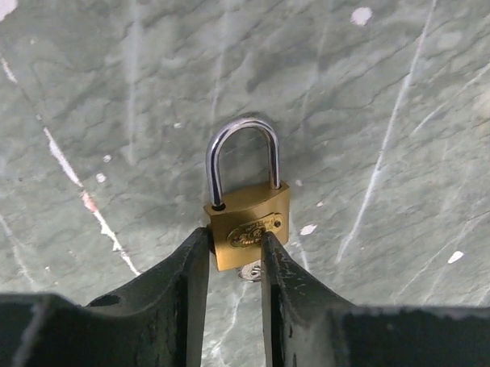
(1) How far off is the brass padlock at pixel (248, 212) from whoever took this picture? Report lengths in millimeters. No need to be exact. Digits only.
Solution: 142
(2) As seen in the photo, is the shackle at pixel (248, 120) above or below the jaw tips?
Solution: above
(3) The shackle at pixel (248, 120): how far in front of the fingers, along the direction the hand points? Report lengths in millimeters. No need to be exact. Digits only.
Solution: 24
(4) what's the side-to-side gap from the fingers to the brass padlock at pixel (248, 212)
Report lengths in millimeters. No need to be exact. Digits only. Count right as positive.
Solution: 5
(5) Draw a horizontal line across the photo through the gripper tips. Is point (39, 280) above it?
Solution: no
